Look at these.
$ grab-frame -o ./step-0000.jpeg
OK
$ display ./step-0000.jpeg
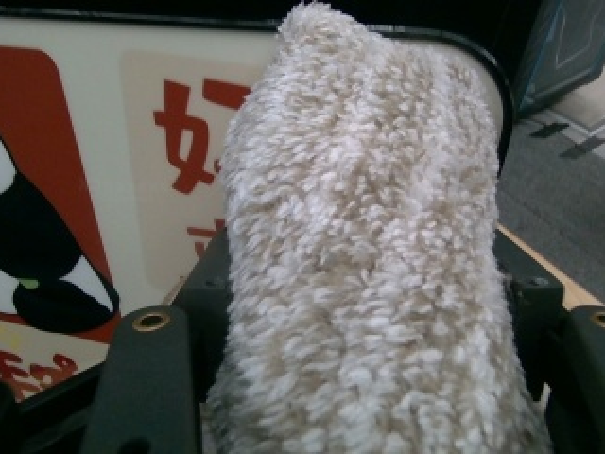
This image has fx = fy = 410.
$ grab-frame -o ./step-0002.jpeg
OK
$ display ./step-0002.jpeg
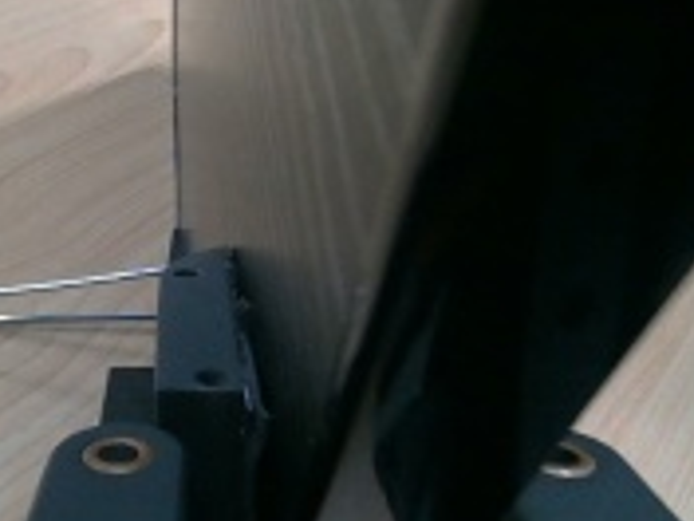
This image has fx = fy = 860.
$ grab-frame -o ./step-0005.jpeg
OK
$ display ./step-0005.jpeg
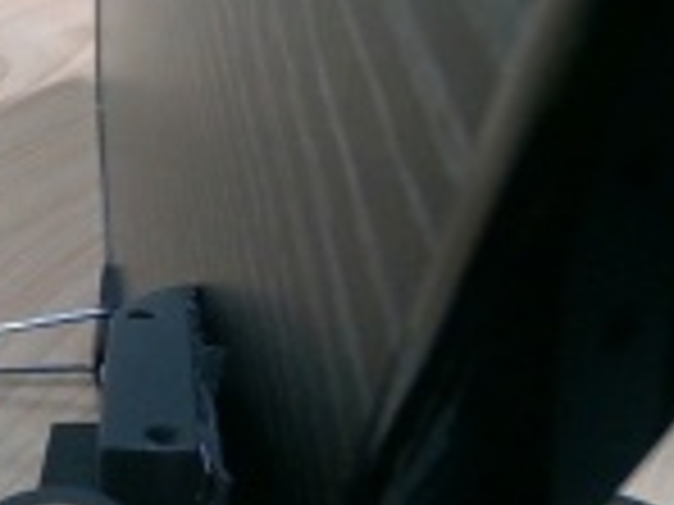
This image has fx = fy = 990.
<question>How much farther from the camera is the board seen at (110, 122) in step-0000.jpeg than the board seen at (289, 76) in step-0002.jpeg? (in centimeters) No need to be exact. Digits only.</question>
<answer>7</answer>
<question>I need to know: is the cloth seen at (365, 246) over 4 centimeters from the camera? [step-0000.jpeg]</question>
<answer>yes</answer>
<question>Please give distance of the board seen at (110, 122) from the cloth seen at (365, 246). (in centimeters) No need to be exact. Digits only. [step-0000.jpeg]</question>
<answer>12</answer>
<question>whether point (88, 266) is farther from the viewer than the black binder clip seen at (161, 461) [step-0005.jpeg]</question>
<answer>yes</answer>
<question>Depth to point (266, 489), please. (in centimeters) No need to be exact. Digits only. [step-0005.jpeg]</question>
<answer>8</answer>
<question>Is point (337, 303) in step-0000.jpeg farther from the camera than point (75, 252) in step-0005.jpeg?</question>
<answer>no</answer>
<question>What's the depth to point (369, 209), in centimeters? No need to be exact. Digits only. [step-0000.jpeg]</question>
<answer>7</answer>
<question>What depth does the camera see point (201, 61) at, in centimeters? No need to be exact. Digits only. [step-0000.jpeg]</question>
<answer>13</answer>
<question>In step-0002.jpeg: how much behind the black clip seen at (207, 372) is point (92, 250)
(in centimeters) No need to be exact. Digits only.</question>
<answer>21</answer>
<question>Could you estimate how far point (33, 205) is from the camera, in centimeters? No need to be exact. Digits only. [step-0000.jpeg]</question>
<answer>18</answer>
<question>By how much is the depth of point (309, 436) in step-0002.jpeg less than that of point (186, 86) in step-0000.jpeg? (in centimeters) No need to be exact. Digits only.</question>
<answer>7</answer>
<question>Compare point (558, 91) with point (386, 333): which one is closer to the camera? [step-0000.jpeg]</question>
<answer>point (386, 333)</answer>
